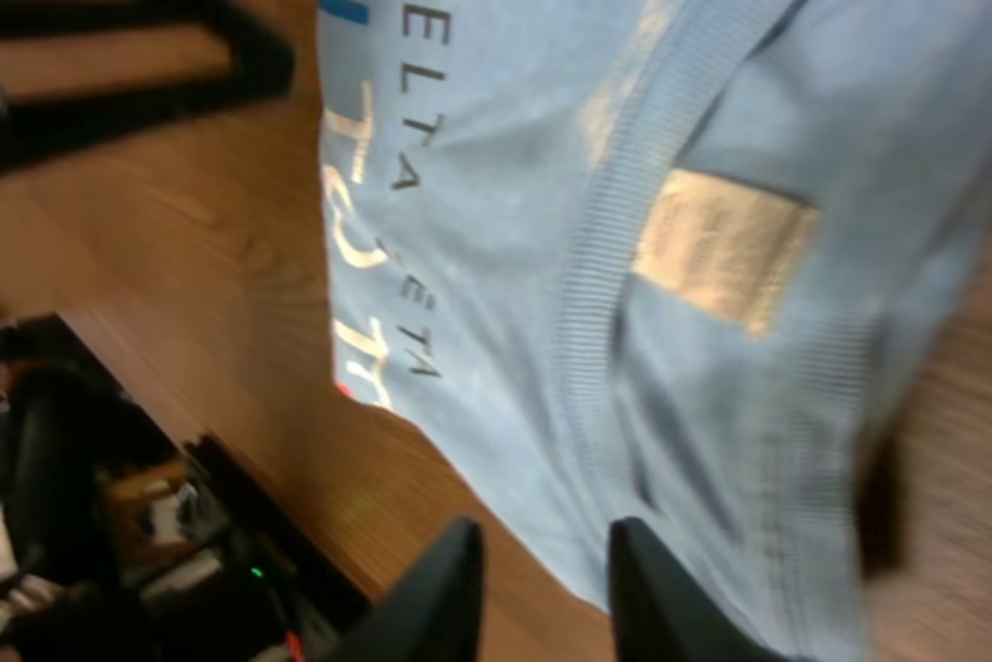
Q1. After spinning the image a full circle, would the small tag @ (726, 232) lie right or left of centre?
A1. right

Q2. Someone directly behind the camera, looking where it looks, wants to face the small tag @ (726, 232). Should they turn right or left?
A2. right

